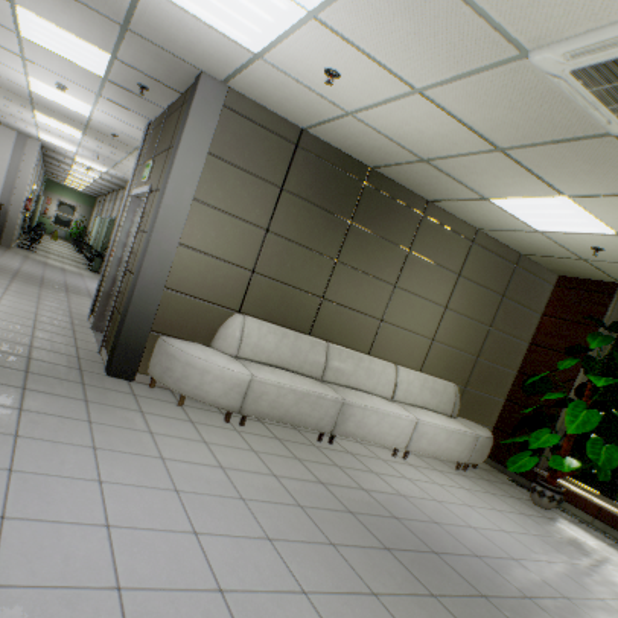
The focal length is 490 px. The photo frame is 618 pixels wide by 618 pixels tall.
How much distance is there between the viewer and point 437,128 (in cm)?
455

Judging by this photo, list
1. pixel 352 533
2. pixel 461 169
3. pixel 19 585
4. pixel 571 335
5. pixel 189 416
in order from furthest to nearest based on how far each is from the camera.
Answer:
1. pixel 571 335
2. pixel 461 169
3. pixel 189 416
4. pixel 352 533
5. pixel 19 585

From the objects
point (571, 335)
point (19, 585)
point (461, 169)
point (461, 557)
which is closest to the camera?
point (19, 585)

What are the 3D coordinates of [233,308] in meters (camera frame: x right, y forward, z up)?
(-0.90, 5.74, -0.02)

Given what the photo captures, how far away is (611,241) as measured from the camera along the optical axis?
227 inches

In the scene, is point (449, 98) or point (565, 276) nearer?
point (449, 98)

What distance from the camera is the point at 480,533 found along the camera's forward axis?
4.47 meters

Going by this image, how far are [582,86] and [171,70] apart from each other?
403 cm

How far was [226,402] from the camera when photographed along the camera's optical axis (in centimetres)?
497

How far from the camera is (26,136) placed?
1465cm

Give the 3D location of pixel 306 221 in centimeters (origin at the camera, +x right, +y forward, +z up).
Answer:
(-4, 599, 100)

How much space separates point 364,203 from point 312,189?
742 millimetres

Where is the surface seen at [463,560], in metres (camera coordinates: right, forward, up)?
(1.22, 3.69, -2.00)

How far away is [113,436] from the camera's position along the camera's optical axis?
3.63 meters

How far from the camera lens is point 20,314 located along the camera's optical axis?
6599 mm

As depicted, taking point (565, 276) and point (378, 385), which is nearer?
point (378, 385)

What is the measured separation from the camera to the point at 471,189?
5784mm

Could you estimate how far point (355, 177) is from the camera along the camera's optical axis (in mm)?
6192

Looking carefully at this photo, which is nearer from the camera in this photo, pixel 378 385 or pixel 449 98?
pixel 449 98

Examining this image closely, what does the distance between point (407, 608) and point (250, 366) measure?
313cm

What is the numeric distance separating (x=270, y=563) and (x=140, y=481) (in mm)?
1036

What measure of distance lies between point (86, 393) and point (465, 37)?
158 inches

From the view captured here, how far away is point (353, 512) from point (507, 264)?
5.14 metres
